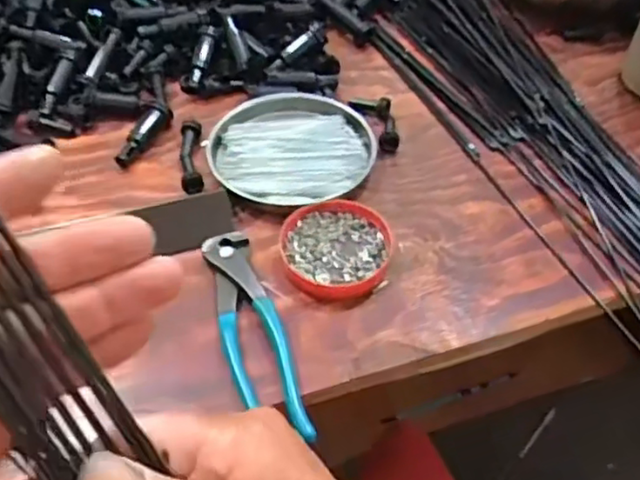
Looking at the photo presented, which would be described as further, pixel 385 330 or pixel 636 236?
pixel 636 236

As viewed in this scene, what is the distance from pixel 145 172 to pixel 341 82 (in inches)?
8.43

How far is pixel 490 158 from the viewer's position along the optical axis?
57.0 centimetres

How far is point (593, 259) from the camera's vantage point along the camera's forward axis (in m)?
0.487

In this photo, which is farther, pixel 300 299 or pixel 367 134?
pixel 367 134

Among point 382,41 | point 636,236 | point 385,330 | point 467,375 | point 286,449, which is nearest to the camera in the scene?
point 286,449

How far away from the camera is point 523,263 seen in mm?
486

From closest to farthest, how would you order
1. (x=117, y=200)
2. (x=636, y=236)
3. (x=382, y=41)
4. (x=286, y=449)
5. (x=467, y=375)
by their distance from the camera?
(x=286, y=449) → (x=636, y=236) → (x=117, y=200) → (x=382, y=41) → (x=467, y=375)

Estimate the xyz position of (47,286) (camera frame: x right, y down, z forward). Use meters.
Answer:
(-0.082, 0.014, 0.201)

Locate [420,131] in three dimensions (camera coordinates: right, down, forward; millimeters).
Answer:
(89, -96, 582)

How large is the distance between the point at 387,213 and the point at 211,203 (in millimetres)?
137

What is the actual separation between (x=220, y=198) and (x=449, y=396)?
0.920 metres

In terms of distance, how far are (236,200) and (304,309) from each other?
4.69 inches

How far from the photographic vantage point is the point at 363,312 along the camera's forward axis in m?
0.453

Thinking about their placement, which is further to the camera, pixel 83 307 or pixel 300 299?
pixel 300 299

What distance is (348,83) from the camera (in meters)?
0.646

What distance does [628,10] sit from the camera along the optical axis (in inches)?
28.45

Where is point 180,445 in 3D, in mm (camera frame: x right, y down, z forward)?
(-43, 64, 205)

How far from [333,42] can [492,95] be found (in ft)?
0.596

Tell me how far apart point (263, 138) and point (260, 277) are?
14.9 centimetres

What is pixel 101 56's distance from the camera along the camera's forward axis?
24.38 inches

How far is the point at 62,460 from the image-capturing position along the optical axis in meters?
0.199

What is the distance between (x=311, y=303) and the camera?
45.8 centimetres
